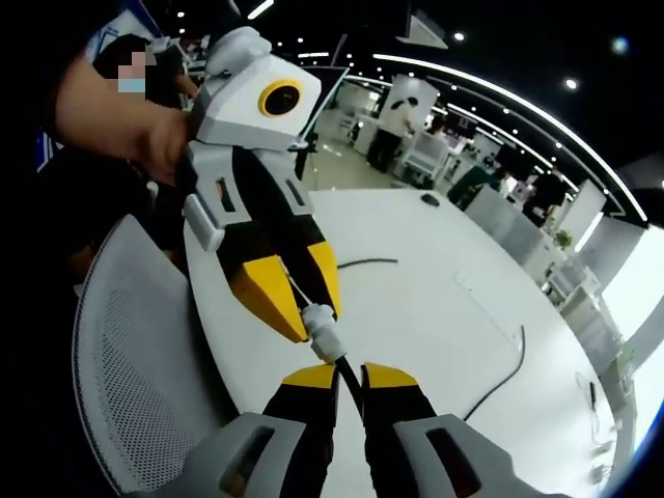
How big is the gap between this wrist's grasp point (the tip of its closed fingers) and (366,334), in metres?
0.236

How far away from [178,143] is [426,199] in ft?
3.187

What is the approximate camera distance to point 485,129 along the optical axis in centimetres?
415.2

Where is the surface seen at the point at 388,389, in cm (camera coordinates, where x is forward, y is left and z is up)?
(7.6, -1.9, -5.3)

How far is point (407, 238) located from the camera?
2.036 ft

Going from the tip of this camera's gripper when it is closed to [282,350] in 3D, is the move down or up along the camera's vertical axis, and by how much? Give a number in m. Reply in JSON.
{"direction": "down", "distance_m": 0.070}

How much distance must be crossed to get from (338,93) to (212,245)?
565.4 centimetres

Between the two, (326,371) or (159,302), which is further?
(159,302)

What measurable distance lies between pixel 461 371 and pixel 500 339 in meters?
0.202

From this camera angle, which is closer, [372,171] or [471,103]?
[372,171]

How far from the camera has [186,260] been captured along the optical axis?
372 millimetres

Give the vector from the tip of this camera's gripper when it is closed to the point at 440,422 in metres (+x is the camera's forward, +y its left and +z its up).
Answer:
(-0.077, -0.026, 0.011)

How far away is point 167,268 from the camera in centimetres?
25.9

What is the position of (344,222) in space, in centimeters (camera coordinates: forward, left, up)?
(57.6, -0.7, 9.4)

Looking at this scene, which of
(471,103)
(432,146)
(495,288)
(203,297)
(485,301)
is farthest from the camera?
(471,103)

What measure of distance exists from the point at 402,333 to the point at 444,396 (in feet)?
0.475

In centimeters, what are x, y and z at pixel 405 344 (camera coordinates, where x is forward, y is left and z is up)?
(35.3, -11.0, -15.3)

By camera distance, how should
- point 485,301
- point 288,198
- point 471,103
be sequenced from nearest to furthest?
point 288,198 → point 485,301 → point 471,103

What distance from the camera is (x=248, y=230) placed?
0.340 ft

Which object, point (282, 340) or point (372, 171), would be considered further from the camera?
point (372, 171)

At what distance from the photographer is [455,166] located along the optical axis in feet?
15.125

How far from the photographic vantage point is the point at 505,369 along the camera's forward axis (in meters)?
0.358

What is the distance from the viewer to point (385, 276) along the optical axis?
1.536ft

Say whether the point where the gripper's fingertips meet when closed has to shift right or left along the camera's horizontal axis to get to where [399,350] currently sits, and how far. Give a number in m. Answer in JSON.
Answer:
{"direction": "right", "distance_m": 0.094}

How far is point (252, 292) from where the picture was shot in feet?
0.327

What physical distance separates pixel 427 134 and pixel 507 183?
1231 millimetres

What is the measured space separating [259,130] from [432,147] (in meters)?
2.945
